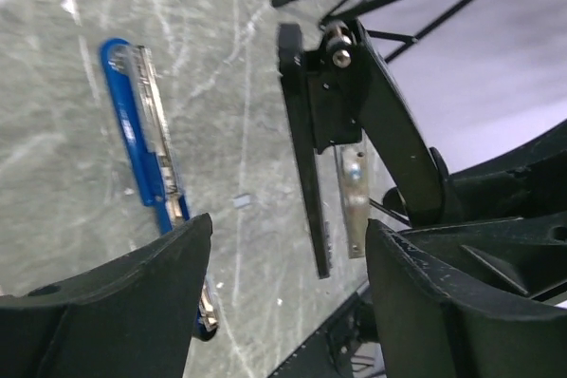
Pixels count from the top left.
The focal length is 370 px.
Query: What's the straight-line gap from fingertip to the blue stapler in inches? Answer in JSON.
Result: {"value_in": 10.1}
